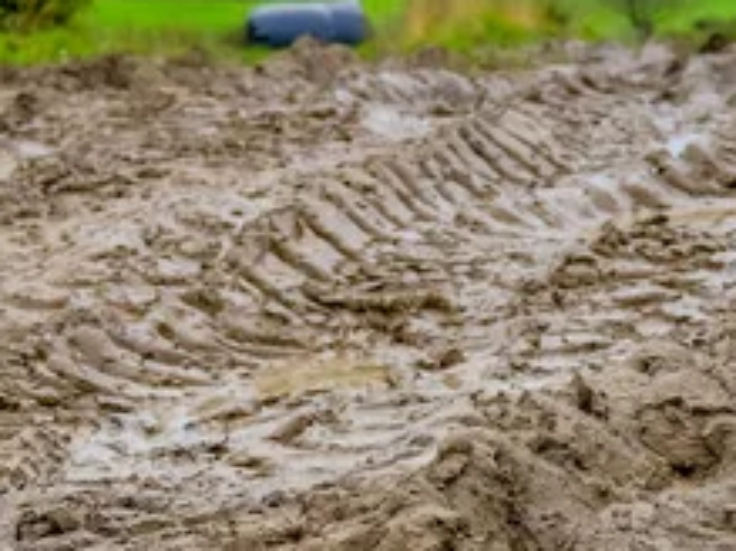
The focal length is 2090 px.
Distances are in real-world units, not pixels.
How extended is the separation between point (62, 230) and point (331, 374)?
2.50 metres

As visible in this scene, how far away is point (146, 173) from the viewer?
11289mm

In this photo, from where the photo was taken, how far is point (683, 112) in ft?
53.3

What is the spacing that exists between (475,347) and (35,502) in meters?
2.43

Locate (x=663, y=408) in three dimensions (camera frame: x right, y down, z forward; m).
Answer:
(0.87, 0.39, 6.10)

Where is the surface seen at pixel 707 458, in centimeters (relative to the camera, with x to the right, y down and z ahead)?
(96, 52, 588)

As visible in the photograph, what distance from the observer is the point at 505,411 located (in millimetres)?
6075

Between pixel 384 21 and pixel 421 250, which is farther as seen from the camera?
pixel 384 21

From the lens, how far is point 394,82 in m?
16.3

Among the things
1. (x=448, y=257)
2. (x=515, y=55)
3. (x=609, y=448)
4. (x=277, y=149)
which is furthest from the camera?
(x=515, y=55)

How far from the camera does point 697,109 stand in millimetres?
16406

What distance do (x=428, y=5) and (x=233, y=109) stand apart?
10.3m

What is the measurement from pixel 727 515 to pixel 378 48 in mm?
16430

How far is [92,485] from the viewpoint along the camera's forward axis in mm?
6032

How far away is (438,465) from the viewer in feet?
17.5

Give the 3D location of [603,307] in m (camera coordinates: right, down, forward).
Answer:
(0.96, 0.13, 8.49)

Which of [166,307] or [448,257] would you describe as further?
[448,257]

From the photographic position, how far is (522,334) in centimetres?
795

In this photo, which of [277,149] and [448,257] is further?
[277,149]

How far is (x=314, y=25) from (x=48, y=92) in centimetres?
842

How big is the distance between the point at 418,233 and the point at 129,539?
197 inches

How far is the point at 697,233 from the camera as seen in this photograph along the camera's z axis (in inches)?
409

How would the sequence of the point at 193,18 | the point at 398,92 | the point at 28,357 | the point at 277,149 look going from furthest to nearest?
1. the point at 193,18
2. the point at 398,92
3. the point at 277,149
4. the point at 28,357
